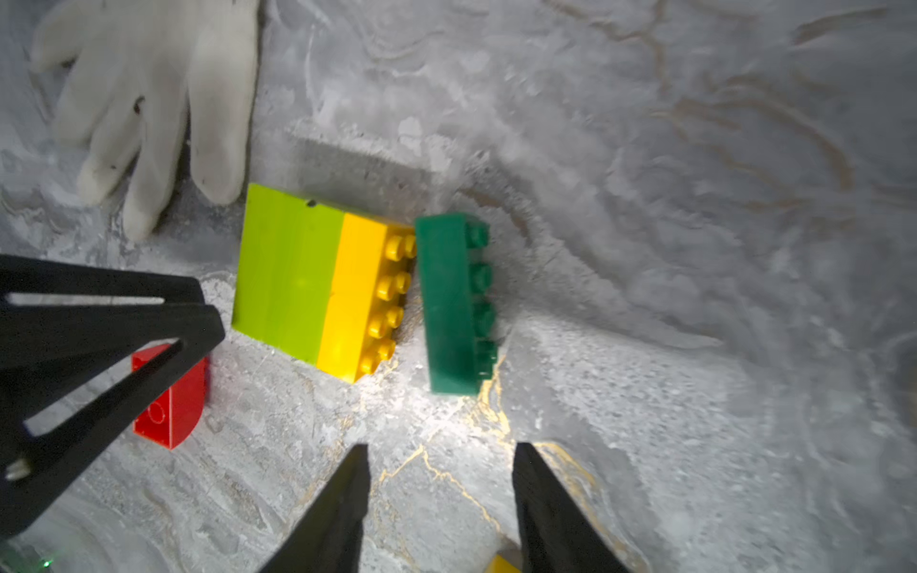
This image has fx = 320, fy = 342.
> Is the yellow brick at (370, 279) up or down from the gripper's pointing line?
up
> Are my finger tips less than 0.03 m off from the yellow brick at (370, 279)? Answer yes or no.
no
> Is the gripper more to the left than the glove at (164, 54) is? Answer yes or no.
no
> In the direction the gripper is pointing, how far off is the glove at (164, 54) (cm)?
13.6 cm
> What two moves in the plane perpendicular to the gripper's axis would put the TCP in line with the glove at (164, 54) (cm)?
left by 15.0 cm and up by 11.2 cm
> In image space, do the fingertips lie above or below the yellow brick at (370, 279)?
below
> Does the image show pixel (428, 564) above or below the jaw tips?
below
